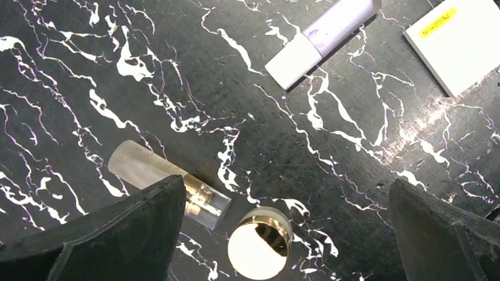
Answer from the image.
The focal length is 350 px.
[request] If rows were numbered upward starting from the bottom edge, which of the perfume bottle @ (x=137, y=164) or the frosted lilac tube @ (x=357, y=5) would be in a lower-numbered row?
[reply] the perfume bottle
[request] Suppose an object were set at the exact midpoint of the frosted lilac tube and the perfume bottle @ (x=137, y=164). Would it show up right of the frosted lilac tube in the image?
[reply] no
[request] A curtain drawn across the picture starting from the left side would cover which first, the perfume bottle @ (x=137, y=164) or the frosted lilac tube?
[reply] the perfume bottle
